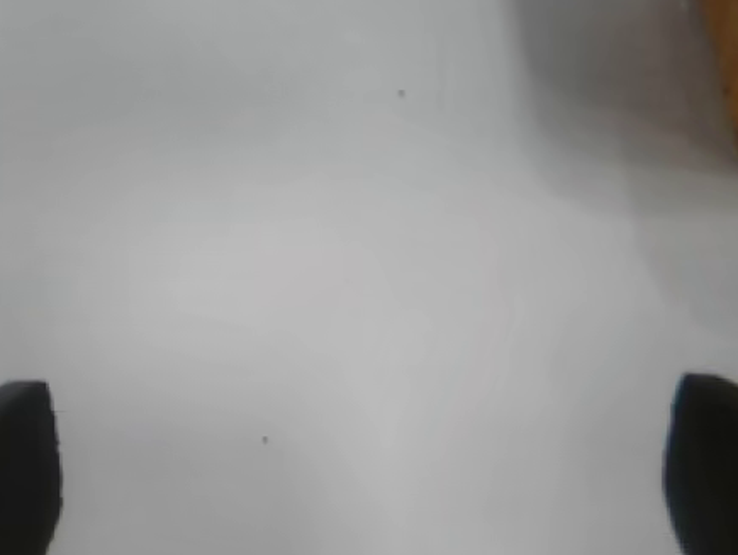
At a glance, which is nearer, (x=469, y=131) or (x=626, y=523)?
(x=626, y=523)

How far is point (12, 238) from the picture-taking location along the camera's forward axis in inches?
14.74

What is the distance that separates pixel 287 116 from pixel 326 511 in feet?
0.580

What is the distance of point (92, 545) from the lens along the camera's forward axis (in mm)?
325

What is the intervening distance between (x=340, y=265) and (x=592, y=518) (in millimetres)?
141

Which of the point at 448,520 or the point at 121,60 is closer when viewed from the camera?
the point at 448,520

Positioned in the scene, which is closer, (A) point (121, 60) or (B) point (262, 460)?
(B) point (262, 460)

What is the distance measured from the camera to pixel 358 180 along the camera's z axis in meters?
0.388

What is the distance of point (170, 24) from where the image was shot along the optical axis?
0.417 m

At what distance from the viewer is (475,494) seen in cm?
33.5

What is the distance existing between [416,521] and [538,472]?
0.167 ft

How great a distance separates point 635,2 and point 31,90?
29.0cm

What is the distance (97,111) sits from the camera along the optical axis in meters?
0.399

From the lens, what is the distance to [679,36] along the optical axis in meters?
0.419

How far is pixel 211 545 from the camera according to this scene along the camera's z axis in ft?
1.071

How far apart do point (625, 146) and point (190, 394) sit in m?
0.220

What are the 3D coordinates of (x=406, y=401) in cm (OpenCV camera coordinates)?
(1.5, 4.9, 34.9)

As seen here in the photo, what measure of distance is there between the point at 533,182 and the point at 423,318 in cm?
8.2

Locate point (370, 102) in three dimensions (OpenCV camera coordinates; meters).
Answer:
(0.001, -0.081, 0.403)

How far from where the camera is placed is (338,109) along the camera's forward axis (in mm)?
402

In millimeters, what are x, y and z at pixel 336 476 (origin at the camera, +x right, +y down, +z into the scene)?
(-12, 76, 337)
